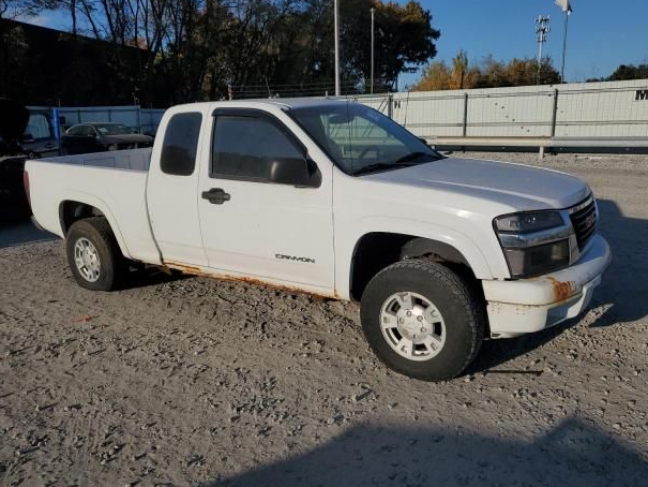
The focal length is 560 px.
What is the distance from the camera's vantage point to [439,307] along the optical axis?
3.47m

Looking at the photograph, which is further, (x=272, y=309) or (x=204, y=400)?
(x=272, y=309)

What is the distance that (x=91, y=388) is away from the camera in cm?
376

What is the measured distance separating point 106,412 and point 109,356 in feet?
2.77

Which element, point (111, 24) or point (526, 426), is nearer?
point (526, 426)

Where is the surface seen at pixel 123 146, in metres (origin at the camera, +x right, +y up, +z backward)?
(-6.82, 3.30, -19.08)

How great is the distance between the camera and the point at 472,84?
42.6 metres

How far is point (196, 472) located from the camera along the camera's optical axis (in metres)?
2.87

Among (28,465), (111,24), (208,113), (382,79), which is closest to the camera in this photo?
(28,465)

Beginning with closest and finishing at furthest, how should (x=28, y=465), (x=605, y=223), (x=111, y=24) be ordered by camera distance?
1. (x=28, y=465)
2. (x=605, y=223)
3. (x=111, y=24)

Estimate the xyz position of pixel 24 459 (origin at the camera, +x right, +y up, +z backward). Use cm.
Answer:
(-162, -116, -302)

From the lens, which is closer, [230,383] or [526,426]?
[526,426]

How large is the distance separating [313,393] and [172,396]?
2.98ft

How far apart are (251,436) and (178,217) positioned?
220 centimetres

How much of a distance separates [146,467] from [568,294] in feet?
8.50

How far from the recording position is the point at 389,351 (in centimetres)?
376

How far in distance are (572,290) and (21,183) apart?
863 centimetres

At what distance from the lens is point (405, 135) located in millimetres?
5005

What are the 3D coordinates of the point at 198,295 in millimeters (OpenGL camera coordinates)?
(-1235, -512, -5513)

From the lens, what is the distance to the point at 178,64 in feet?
134

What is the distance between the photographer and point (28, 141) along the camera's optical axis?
36.5ft

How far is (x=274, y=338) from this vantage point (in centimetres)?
446

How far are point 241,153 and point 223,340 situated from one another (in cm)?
148
